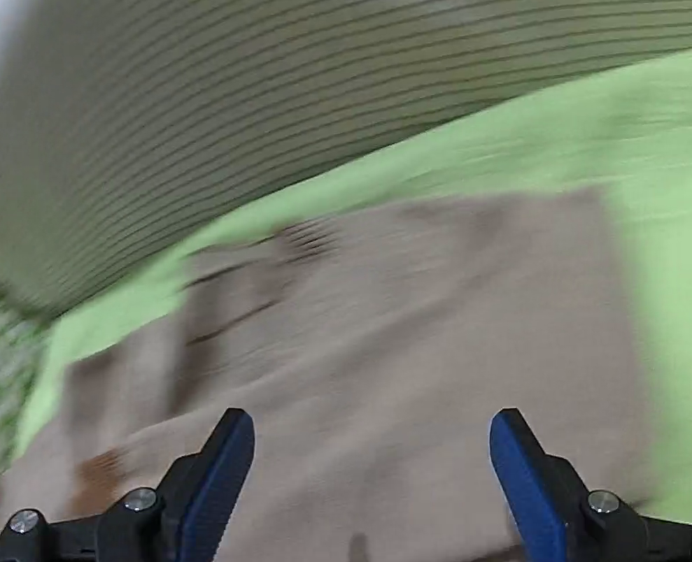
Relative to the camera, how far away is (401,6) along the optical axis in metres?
0.254

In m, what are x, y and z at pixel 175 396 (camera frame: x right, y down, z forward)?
(-0.118, 0.078, 0.273)

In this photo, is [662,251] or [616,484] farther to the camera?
[662,251]

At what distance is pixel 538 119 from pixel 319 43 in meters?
0.162

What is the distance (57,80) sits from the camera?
28.6 centimetres

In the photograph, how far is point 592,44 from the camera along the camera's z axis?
24.4cm

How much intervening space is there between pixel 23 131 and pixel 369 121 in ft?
1.110

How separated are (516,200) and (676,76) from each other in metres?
0.160

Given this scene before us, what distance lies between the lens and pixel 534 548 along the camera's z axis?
0.236ft

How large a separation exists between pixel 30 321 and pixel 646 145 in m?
0.700

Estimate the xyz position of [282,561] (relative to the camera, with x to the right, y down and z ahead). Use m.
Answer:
(-0.035, 0.141, 0.183)

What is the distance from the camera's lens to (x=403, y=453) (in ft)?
0.628

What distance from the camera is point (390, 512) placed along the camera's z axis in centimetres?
17.8

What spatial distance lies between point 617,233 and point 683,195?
49 mm

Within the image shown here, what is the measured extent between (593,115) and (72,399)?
0.491 metres

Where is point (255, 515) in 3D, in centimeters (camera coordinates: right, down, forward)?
(-5.1, 12.4, 20.3)

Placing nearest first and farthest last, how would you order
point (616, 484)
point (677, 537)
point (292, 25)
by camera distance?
point (677, 537) < point (616, 484) < point (292, 25)

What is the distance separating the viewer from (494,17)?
0.819 feet

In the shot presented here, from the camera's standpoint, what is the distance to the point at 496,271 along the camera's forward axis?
0.716 ft

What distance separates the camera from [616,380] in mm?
156

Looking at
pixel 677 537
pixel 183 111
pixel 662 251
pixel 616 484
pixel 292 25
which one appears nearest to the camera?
pixel 677 537

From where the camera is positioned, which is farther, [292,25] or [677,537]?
[292,25]

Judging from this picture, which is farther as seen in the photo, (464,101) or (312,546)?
(464,101)
